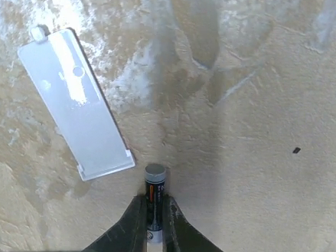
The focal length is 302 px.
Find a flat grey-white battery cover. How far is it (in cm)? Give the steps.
Position in the image: (76, 104)
Edges: (37, 25), (108, 174)
Span in pixels = √((108 − 37)² + (174 − 25)²) = 165 px
Real span ≈ 6.7 cm
Depth = focal length × real span / span in pixels = 302 × 6.7 / 165 = 12.3 cm
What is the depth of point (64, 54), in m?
0.114
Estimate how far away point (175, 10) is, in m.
0.106
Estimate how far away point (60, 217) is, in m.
0.158
